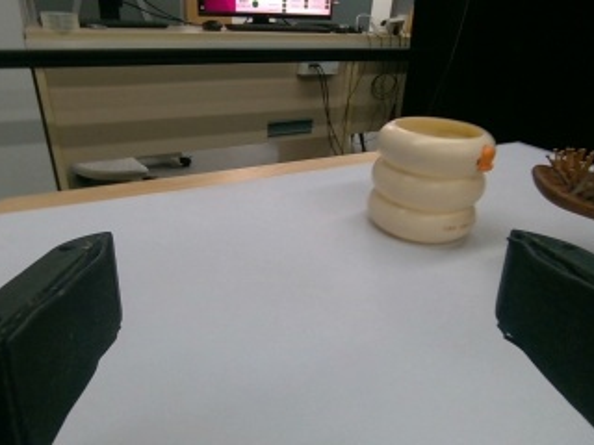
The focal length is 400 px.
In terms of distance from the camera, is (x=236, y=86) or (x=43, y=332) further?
(x=236, y=86)

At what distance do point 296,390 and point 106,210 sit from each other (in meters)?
0.286

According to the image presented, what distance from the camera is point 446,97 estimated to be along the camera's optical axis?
1.529 meters

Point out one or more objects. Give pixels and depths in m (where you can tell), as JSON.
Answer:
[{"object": "cream ringed holder", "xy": [429, 182], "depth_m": 0.355}, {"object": "monitor", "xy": [264, 6]}]

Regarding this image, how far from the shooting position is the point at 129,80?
1313 millimetres

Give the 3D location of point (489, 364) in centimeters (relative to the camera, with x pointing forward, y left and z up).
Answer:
(25.5, -11.6, -8.7)

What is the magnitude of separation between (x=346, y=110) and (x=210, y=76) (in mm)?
633

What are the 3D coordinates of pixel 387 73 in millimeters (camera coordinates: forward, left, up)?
(1804, -391, 657)

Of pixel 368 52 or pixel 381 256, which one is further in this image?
pixel 368 52

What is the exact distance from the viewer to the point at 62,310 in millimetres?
66

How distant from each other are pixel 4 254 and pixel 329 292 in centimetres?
26.9

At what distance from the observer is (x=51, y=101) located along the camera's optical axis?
1.232 m

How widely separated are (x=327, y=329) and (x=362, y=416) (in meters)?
0.067

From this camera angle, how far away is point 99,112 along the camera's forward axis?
4.328 ft

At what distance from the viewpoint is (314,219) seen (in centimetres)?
41.9

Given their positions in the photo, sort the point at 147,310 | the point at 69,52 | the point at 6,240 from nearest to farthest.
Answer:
the point at 147,310
the point at 6,240
the point at 69,52

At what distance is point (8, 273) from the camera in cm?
29.4

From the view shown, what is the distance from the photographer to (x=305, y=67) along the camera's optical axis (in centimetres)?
159.2
